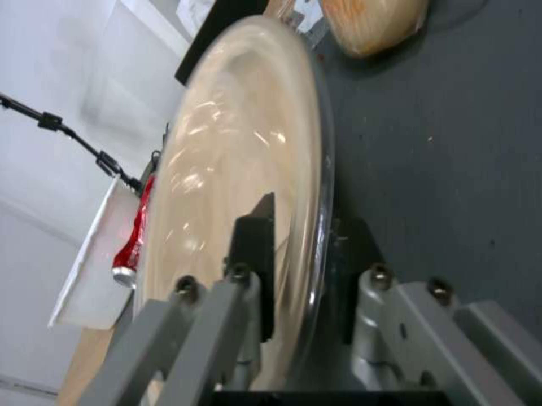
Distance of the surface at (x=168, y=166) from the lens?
21.0 cm
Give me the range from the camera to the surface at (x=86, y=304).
44.6 cm
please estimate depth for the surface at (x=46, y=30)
66.9 cm
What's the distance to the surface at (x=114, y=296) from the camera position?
46.5 cm
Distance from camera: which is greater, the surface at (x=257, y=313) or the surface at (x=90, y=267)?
the surface at (x=90, y=267)
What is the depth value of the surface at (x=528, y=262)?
9.5 cm
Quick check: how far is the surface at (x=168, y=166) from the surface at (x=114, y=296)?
34.8 cm
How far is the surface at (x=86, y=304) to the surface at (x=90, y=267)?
5.4 cm
